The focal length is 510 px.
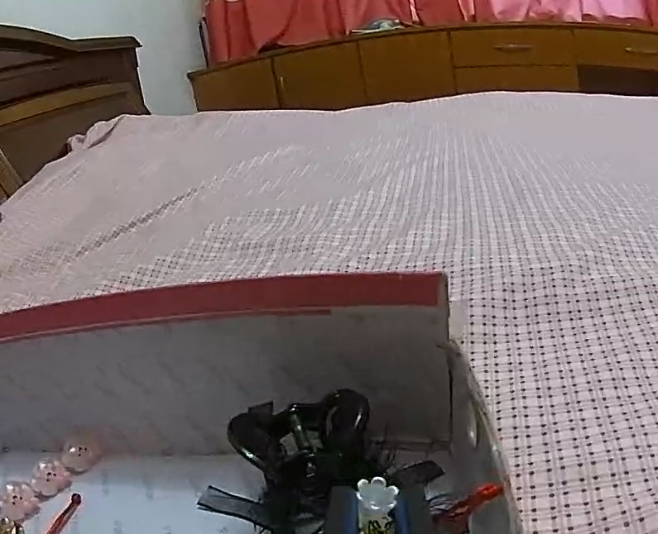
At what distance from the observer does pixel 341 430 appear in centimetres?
15.2

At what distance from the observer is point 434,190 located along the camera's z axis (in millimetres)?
495

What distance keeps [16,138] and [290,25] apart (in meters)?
1.444

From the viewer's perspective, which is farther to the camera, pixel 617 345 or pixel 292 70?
pixel 292 70

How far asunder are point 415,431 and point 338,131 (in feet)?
2.569

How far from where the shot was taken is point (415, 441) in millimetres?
194

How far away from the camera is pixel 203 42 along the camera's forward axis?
2267mm

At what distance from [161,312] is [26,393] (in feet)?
0.357

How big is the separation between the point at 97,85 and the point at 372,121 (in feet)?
3.313

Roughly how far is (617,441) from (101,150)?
1.074m

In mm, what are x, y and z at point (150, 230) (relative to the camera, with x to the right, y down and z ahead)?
(-211, -50, 580)

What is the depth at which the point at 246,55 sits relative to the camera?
2.201 meters

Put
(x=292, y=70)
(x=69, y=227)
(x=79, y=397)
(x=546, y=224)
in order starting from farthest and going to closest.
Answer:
(x=292, y=70) > (x=69, y=227) > (x=546, y=224) > (x=79, y=397)

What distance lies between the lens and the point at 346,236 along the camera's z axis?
1.380 ft

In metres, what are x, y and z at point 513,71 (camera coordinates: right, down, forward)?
(0.710, -0.822, 1.859)

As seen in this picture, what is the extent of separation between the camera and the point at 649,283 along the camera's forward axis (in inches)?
10.37

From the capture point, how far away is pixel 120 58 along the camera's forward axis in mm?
1604

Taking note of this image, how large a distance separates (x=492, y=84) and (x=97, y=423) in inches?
79.27

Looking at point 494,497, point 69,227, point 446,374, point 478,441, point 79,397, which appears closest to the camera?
point 494,497

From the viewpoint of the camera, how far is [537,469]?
16.8 cm

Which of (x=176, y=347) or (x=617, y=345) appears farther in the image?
(x=617, y=345)

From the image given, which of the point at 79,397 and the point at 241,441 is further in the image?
the point at 79,397

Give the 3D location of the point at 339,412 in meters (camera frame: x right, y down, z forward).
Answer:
(0.003, 0.046, 0.158)
